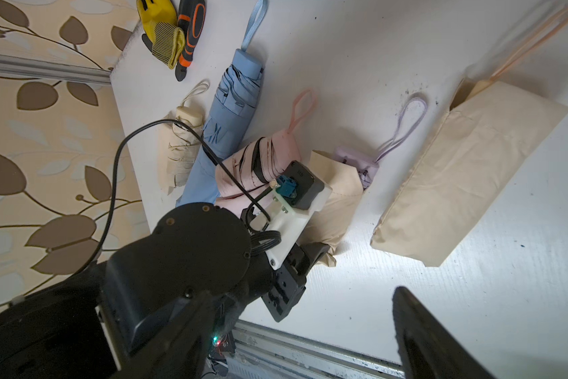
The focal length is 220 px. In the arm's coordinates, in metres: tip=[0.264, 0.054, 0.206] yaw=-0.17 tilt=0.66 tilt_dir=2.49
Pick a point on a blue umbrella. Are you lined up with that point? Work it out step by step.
Blue umbrella: pixel (235, 102)
Where the gripper would land, going straight down: (389, 206)
Gap right in the picture: about -0.236 m
Gap up in the picture: about 0.111 m
Picture right, in the arm's axes = (cos(yaw), sin(yaw)) = (cos(-0.17), sin(-0.17)) = (0.986, -0.169)
Picture up, in the arm's axes = (-sin(yaw), cos(yaw)) = (0.169, 0.986)
Move = gap right * picture right + gap up * picture up = -0.236 * (0.986, -0.169) + 0.111 * (0.169, 0.986) = (-0.214, 0.149) m
Goal = tip + move = (0.264, 0.054) + (-0.214, 0.149) = (0.050, 0.203) m
Distance to move = sqrt((-0.214)^2 + 0.149^2) = 0.261 m
Lined up (within 0.02 m)? 0.261 >= 0.02, so no
